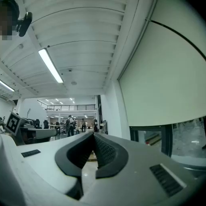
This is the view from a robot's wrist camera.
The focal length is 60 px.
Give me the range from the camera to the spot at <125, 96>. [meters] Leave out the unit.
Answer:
1.545
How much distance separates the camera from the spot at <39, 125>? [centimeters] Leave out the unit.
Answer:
295.3
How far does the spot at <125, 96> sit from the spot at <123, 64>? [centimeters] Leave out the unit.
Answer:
78.1
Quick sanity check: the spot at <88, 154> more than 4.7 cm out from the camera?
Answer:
yep
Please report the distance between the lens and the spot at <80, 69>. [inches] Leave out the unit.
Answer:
60.9
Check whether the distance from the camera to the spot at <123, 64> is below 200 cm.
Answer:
yep
